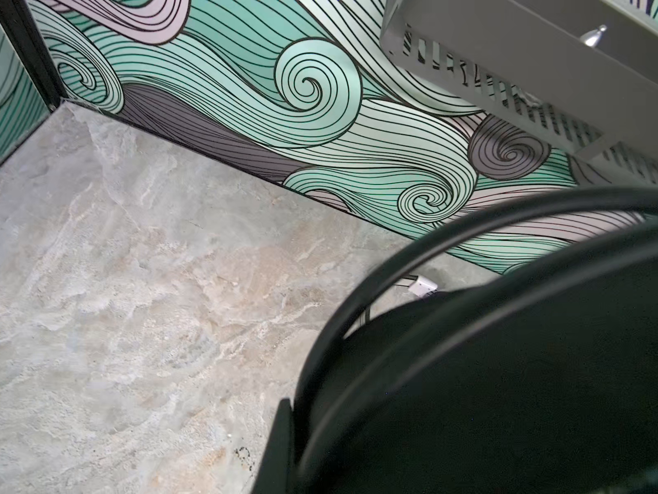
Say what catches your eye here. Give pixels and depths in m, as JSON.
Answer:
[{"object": "black perforated tray", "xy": [549, 85], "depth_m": 0.232}]

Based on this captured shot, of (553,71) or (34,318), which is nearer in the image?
(553,71)

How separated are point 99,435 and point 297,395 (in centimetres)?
38.3

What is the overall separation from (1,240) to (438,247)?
0.55 m

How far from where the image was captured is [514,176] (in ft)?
1.65

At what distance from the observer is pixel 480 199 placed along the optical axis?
55.0 centimetres

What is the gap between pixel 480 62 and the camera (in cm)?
22.3

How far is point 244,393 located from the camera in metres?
0.38

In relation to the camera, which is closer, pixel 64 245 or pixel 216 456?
pixel 216 456

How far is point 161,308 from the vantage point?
0.38 metres

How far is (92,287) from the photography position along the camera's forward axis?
1.171ft

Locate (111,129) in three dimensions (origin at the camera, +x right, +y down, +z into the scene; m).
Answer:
(-0.398, -0.200, 0.466)

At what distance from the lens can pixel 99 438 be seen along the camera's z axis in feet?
0.98

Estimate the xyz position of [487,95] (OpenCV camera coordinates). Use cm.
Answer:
(12.8, -11.7, 24.9)

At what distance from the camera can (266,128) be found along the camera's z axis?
1.602 feet

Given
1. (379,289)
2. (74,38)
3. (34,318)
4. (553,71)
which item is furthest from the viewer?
(74,38)

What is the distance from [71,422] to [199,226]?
294 mm

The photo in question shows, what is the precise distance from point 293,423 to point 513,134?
1.652 ft
